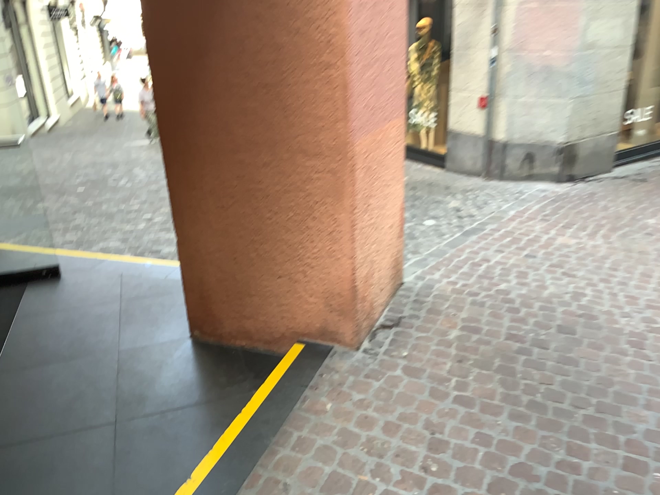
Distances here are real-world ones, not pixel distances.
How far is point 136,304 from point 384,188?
1.75 m

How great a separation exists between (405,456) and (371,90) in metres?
1.63

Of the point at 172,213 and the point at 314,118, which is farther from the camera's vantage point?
the point at 172,213

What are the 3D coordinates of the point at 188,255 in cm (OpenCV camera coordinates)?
(-69, 4, 281)

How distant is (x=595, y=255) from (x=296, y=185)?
2.66m

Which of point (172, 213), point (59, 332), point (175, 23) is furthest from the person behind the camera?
point (59, 332)

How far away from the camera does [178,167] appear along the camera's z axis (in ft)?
8.64

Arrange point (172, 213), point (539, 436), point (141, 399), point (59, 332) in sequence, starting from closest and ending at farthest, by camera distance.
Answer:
point (539, 436) < point (141, 399) < point (172, 213) < point (59, 332)

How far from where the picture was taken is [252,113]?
239cm

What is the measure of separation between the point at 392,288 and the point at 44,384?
1.96 m

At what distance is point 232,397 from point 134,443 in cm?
47

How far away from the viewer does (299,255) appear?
8.44 feet

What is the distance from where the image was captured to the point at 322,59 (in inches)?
86.9

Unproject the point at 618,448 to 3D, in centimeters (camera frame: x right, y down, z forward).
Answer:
(111, 75, 207)

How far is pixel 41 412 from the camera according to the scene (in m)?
2.54

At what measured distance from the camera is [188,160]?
260 centimetres

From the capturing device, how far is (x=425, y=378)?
8.24 ft

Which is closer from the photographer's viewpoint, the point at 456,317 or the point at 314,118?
the point at 314,118

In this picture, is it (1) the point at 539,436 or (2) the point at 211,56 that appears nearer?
(1) the point at 539,436

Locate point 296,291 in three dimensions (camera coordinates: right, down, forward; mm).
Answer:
(-134, 210, 2658)

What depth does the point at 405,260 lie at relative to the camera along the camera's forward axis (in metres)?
3.89

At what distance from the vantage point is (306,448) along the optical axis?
6.74 ft

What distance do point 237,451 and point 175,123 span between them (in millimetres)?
1463
